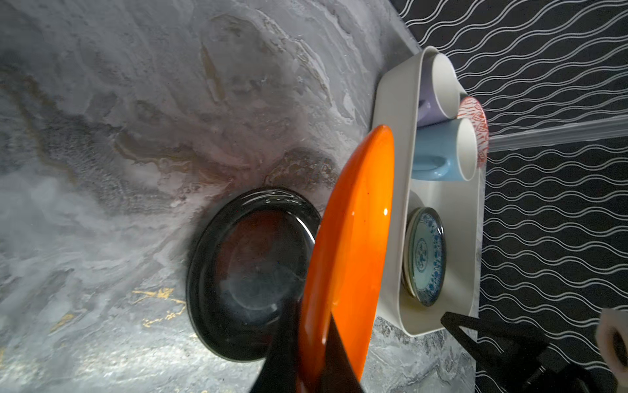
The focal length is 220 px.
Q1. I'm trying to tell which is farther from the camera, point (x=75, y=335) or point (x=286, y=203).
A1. Probably point (x=286, y=203).

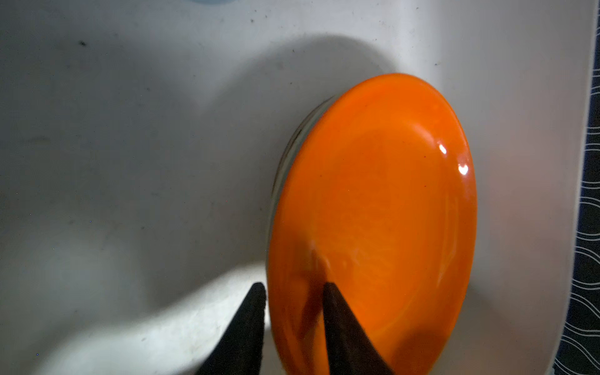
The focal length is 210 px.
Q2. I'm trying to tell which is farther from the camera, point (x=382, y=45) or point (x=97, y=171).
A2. Probably point (x=382, y=45).

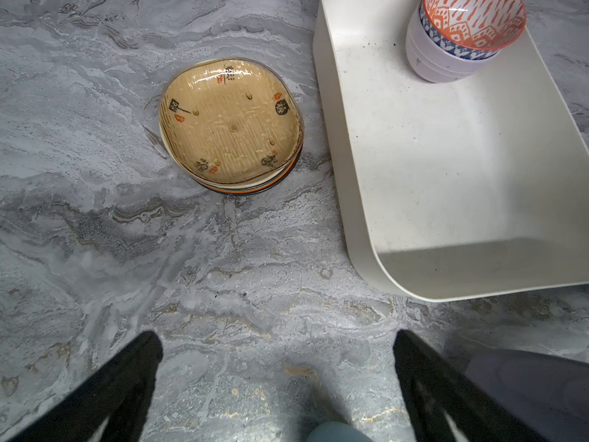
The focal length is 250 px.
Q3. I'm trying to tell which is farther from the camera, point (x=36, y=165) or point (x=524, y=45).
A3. Probably point (x=524, y=45).

